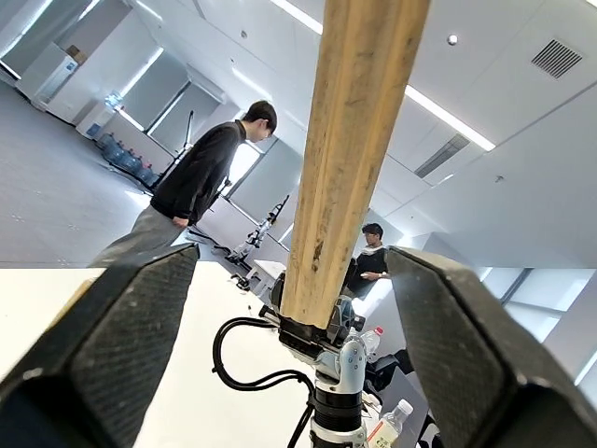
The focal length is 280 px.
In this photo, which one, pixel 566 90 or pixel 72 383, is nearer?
pixel 72 383

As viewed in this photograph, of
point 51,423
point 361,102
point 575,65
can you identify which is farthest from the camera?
point 575,65

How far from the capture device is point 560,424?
0.160 ft

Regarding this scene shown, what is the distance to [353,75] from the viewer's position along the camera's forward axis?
10.0cm

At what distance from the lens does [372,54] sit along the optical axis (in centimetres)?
9.5

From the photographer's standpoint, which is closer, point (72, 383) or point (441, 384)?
point (72, 383)

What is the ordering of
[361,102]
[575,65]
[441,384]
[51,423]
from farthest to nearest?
[575,65]
[361,102]
[441,384]
[51,423]

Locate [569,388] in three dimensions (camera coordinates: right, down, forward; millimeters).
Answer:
(49, 27, 51)

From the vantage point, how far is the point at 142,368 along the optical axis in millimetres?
68

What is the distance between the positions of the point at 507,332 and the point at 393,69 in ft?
0.298

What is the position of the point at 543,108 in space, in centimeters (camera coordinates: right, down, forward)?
(147.9, -78.1, 169.4)

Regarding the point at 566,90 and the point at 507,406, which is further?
the point at 566,90

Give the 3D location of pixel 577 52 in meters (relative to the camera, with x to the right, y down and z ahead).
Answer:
(1.359, -0.900, 1.332)

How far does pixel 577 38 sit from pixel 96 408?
6.782 ft

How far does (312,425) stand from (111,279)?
36.2 cm

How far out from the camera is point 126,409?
6.2 centimetres

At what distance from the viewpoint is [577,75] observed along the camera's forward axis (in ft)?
4.658

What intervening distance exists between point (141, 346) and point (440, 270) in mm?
73

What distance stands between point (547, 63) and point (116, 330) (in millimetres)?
2162

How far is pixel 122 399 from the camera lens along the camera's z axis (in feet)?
0.199

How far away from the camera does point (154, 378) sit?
7.7 cm

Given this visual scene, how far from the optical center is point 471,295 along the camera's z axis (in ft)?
0.205

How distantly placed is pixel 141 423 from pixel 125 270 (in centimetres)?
4.2
